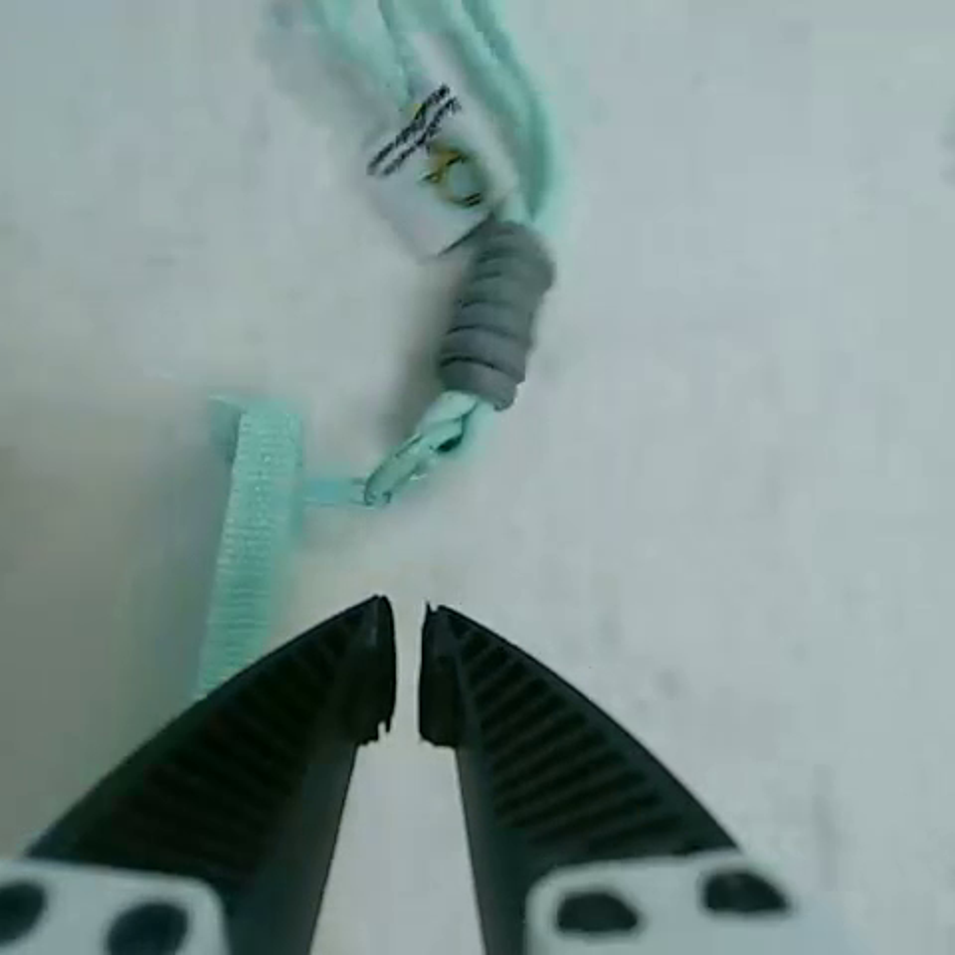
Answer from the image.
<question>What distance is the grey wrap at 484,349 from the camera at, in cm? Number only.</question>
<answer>19.6</answer>
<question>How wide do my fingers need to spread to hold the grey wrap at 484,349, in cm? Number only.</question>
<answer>1.8</answer>
